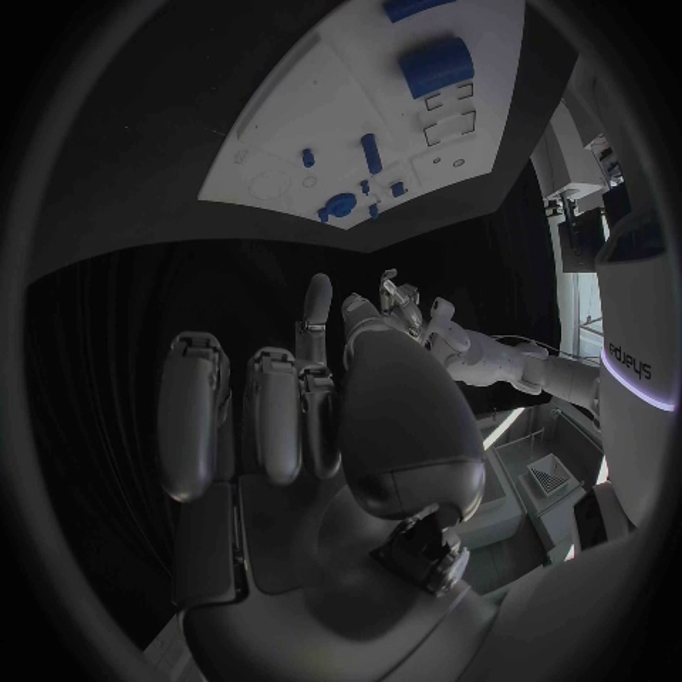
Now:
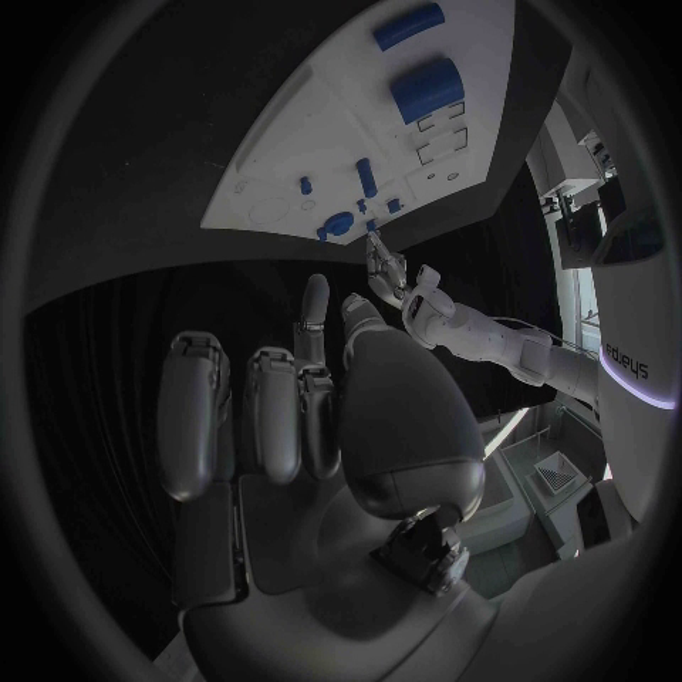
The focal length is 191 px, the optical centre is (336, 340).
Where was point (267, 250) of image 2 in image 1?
[267, 229]
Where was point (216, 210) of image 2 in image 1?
[215, 181]
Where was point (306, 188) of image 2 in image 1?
[308, 160]
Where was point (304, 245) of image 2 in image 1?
[305, 226]
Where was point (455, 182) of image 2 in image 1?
[461, 170]
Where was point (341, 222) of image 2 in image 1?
[343, 203]
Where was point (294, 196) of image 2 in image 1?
[296, 171]
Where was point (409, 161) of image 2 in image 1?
[416, 142]
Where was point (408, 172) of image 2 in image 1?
[414, 154]
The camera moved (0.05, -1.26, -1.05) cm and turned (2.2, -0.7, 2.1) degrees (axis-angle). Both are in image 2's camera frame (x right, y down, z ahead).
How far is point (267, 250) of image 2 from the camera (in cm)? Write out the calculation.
Match in image 1: (267, 229)
Lens distortion: too large to triangulate
Depth ≈ 39.3 cm
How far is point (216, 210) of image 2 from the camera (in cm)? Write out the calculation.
Match in image 1: (215, 181)
Lens distortion: too large to triangulate
Depth ≈ 19.9 cm
